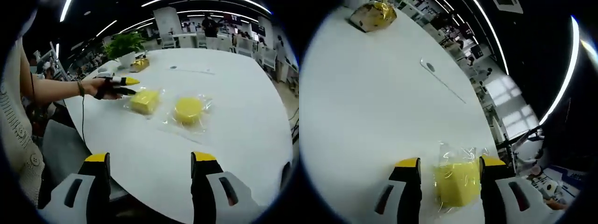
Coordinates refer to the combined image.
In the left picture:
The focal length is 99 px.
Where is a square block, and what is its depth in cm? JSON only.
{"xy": [145, 101], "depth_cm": 32.4}
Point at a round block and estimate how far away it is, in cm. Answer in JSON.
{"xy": [189, 110], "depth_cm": 24.9}
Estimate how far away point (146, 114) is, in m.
0.338
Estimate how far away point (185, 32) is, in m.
3.567
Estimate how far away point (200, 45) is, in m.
2.202
